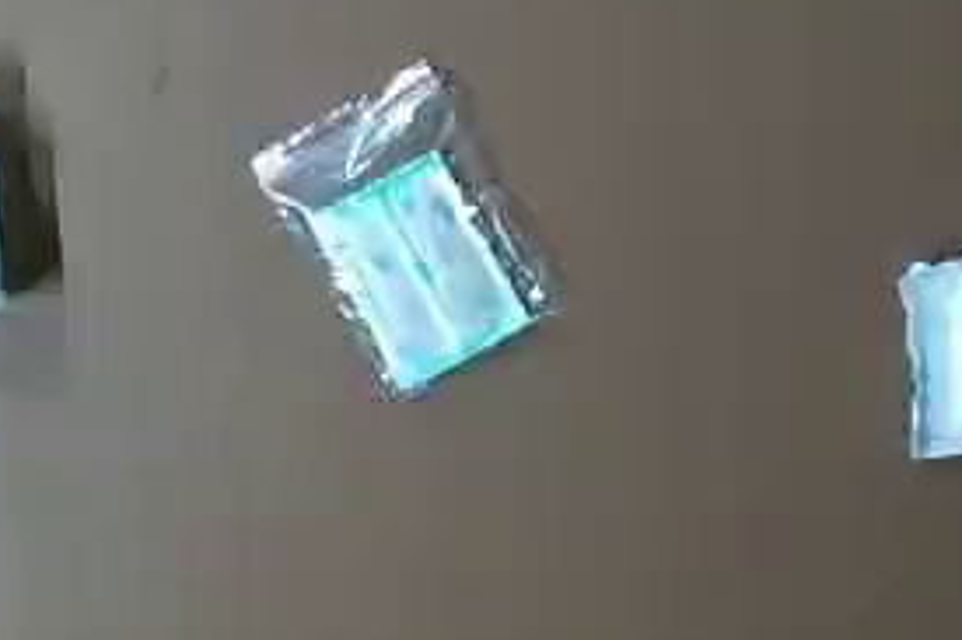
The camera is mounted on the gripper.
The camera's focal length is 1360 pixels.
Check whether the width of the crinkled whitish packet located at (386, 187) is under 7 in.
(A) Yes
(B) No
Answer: A
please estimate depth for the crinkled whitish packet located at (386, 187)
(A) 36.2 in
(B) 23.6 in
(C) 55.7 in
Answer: B
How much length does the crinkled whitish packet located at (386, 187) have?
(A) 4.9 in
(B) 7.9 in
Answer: A
